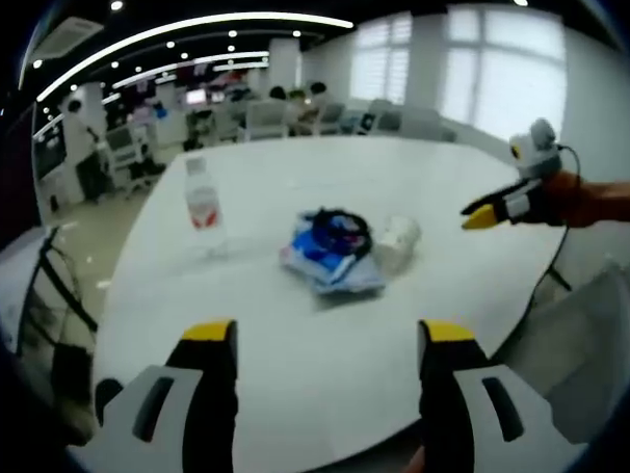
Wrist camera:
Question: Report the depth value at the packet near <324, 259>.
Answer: 0.336 meters

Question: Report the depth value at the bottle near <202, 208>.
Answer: 0.304 meters

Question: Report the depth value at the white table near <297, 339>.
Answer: 0.252 meters

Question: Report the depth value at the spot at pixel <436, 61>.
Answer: 1.944 meters

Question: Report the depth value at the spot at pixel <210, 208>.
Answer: 0.312 meters

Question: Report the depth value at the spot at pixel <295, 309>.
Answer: 0.289 meters

